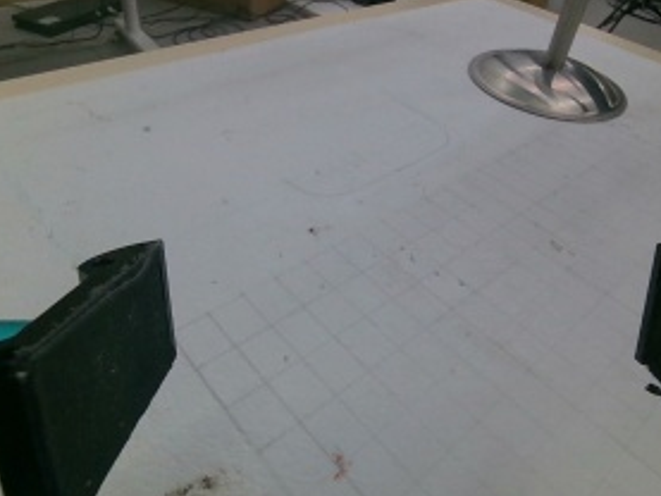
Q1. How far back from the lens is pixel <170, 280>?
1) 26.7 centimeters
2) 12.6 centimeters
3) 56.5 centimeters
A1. 1

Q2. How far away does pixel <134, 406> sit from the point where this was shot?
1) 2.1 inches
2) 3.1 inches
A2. 2

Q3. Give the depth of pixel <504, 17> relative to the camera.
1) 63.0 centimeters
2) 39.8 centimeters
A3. 1

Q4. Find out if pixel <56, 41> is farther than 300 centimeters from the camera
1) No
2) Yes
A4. 1

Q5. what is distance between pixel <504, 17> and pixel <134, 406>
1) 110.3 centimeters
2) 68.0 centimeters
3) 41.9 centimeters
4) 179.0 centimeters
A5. 2

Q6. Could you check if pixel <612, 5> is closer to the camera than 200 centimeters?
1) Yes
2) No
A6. 2

